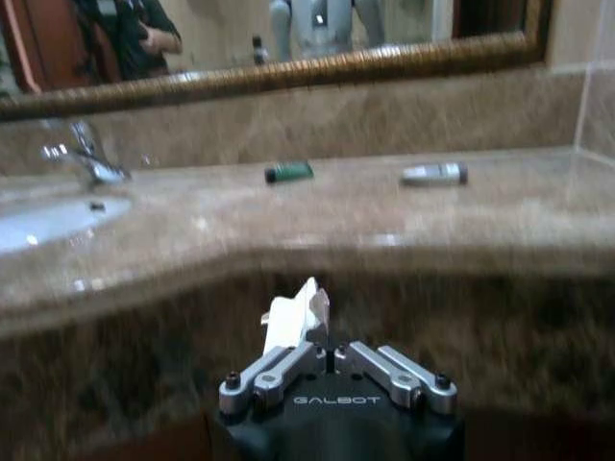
1. If I'm looking through this camera, how far away is point (533,433)?
47.6 cm
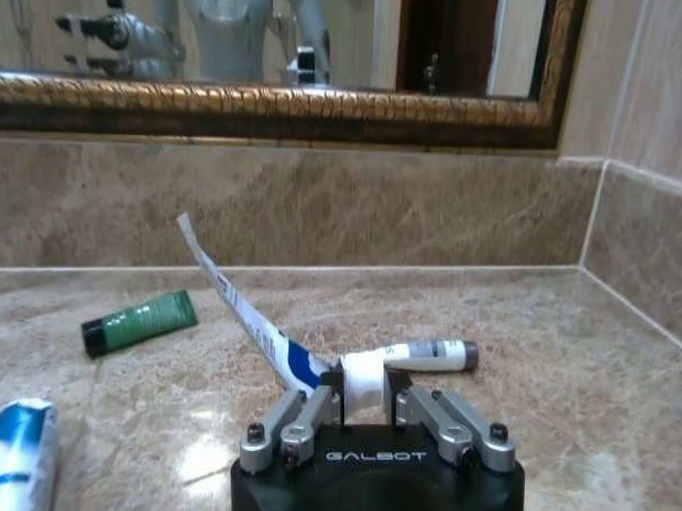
2. If I'm looking through this camera, how far away is point (449,229)?
51.0 cm
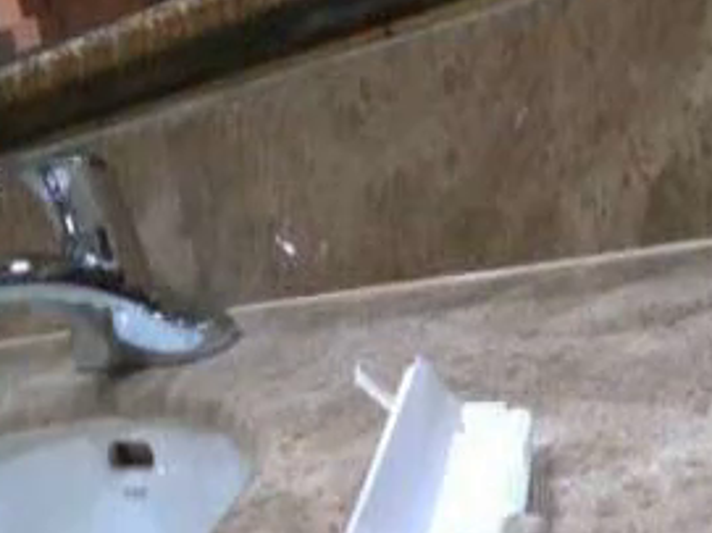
3. If I'm looking through this camera, how far away is point (14,479)?
59.3 cm
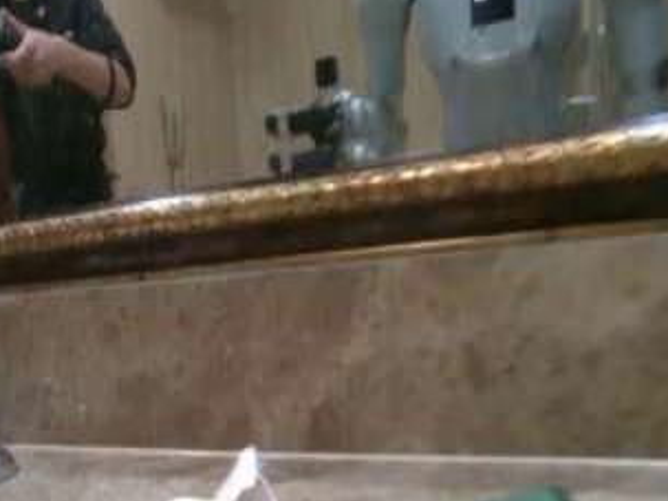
4. If I'm looking through this camera, how far away is point (320,332)?
60.0 cm
